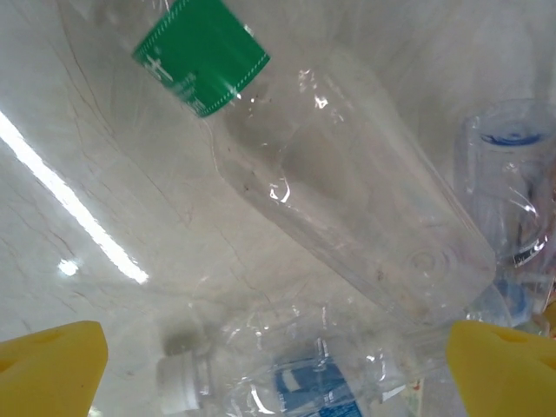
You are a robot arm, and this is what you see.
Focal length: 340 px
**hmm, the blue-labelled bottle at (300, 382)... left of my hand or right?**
The answer is right.

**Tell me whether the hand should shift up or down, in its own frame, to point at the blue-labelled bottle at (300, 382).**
Move down.

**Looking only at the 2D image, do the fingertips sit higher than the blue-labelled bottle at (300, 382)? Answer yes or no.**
Yes.

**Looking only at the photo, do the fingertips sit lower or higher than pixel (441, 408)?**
The fingertips are higher in the photo.

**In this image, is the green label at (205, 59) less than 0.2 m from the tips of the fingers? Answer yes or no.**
yes

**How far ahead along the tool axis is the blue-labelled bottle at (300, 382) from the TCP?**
About 0.090 m along the axis.

